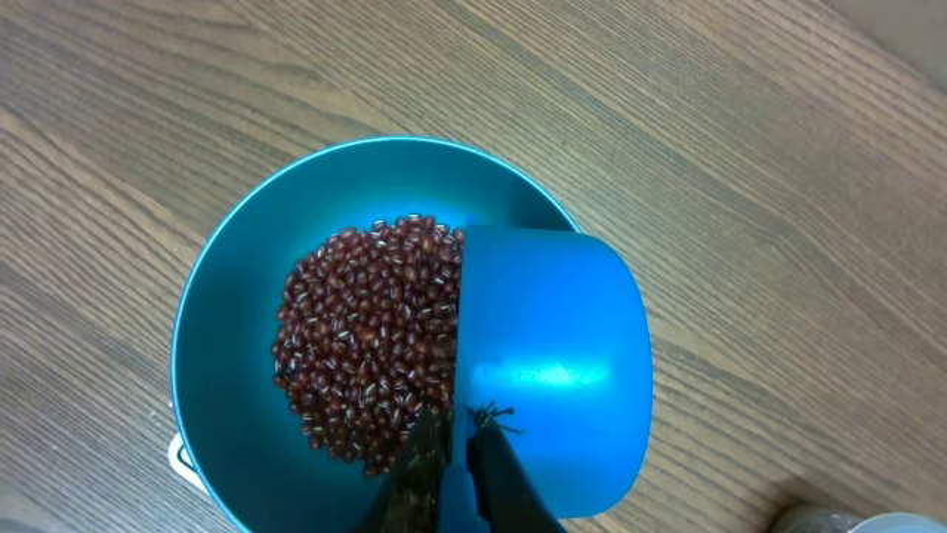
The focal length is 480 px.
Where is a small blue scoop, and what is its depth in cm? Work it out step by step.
Pixel: (554, 347)
Endpoints: (457, 369), (652, 388)
Size in the image = sqrt((652 - 457)^2 + (388 - 369)^2) = 196 px
Real size: about 4.4 cm
Distance = focal length * real size / size in the image = 480 * 4.4 / 196 = 10.8 cm
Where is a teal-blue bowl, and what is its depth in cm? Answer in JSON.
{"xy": [281, 489], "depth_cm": 19.3}
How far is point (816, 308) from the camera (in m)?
0.31
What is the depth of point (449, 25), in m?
0.30
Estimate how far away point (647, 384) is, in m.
0.11
